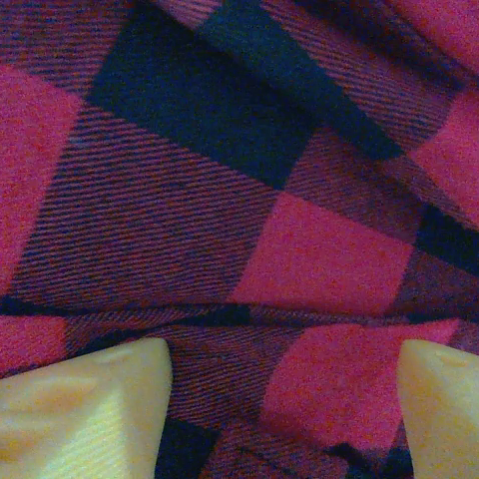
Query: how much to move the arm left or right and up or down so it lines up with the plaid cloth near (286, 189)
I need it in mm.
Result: The horizontal and vertical correction to target the plaid cloth near (286, 189) is 0 millimetres right and 40 millimetres up.
